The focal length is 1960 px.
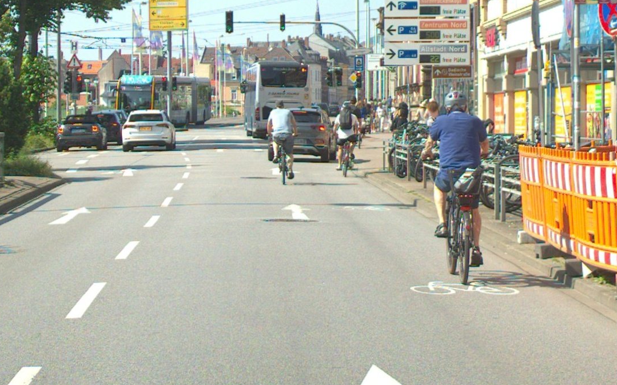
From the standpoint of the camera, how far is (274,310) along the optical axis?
15513 millimetres

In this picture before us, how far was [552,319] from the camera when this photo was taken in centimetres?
1533

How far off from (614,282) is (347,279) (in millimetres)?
2607

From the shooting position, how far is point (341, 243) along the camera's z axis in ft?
77.6

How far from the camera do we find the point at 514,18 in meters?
59.7

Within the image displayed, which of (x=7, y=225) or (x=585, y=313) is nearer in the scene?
(x=585, y=313)

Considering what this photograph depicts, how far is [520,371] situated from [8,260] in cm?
1014

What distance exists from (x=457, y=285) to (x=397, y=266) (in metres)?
2.04

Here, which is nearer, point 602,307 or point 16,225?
point 602,307

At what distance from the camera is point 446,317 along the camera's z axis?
1524cm

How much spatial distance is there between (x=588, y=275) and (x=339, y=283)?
2.28 meters

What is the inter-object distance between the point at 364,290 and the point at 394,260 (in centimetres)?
361

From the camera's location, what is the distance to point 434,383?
11.4 metres

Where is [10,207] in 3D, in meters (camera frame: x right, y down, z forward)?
(-4.89, 0.25, 31.99)

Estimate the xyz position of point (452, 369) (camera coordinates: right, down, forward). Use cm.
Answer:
(89, 109, 1219)

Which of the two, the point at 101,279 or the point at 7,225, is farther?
the point at 7,225

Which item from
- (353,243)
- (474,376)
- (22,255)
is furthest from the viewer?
(353,243)

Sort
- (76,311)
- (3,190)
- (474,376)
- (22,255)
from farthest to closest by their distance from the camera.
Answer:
(3,190), (22,255), (76,311), (474,376)

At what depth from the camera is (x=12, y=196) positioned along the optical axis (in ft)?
116

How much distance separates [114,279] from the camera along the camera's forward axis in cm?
1837

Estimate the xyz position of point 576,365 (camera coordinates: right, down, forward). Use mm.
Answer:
(1704, 1092, 12548)

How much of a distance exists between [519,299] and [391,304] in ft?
4.39

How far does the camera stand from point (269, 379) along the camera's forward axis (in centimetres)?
1147
